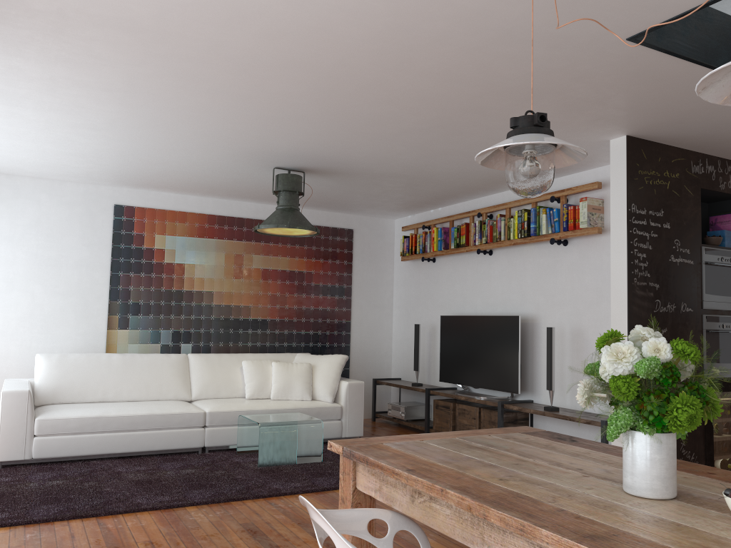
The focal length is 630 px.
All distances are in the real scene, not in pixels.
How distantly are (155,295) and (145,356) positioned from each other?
933mm

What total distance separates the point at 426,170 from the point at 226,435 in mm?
2885

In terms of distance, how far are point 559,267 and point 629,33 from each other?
2942 millimetres

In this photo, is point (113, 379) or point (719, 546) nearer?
point (719, 546)

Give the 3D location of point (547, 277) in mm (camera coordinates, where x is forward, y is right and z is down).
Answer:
(5700, 1636, 29)

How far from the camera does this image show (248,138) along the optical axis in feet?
15.4

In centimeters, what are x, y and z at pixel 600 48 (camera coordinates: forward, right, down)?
(304, 112, -108)

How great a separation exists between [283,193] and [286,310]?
2189 millimetres

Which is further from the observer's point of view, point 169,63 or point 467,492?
point 169,63

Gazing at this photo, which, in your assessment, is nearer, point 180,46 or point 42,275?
point 180,46

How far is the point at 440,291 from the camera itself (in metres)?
7.14

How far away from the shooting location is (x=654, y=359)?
1597mm

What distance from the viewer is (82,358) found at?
18.5 feet

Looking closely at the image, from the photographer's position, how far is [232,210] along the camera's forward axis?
7119 millimetres

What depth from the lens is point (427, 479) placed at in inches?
69.7

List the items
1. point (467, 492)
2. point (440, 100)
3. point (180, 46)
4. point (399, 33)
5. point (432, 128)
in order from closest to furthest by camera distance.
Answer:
point (467, 492), point (399, 33), point (180, 46), point (440, 100), point (432, 128)

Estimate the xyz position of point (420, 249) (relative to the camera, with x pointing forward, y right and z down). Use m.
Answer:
(7.25, 0.63, -0.28)

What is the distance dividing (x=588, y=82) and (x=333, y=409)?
12.4 ft

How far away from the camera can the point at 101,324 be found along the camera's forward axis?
21.0ft

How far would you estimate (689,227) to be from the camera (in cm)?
463

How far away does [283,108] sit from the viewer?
4.00m

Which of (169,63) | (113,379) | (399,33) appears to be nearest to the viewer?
(399,33)

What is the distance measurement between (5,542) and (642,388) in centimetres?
319
